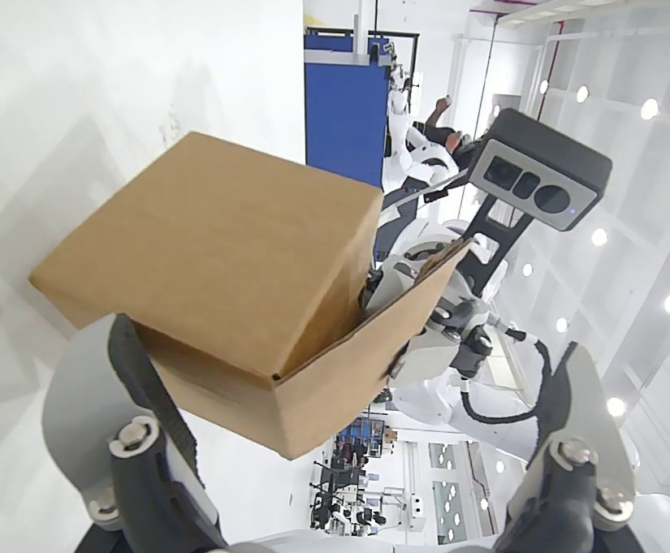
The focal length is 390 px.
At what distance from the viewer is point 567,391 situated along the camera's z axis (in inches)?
3.62

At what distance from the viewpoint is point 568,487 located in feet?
0.220

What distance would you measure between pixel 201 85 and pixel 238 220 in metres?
0.178

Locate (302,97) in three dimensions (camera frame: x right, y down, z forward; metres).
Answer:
(-0.045, -0.250, 0.579)

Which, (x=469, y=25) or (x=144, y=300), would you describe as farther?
(x=469, y=25)

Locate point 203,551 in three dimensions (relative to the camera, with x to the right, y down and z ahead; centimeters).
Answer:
(-2.3, 4.8, 6.2)

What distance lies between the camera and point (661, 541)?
34.8cm

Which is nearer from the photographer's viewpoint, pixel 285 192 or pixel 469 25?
pixel 285 192

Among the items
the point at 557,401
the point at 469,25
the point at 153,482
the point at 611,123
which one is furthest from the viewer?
the point at 469,25

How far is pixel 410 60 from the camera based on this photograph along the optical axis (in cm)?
387.4

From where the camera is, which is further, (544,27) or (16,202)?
(544,27)

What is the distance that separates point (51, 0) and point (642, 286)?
6.052 m

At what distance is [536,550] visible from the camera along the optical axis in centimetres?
5.6

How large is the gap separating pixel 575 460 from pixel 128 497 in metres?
0.088

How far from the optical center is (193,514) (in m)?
0.070

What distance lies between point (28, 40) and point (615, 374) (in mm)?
6487

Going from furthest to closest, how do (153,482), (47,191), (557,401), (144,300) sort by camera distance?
(47,191), (144,300), (557,401), (153,482)

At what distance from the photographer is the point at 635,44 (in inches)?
206.30

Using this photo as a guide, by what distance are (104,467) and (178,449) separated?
1.5cm

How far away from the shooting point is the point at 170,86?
0.769 feet

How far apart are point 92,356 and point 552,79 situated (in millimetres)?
8444

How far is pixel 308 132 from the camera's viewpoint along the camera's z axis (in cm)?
113.1

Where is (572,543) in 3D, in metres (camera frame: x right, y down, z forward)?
(0.040, 0.045, 0.057)
